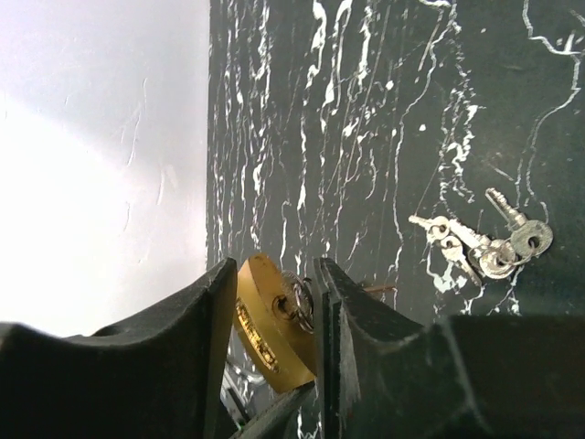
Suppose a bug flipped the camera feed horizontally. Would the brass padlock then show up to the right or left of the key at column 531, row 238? right
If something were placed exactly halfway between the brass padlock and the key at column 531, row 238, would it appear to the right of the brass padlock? yes
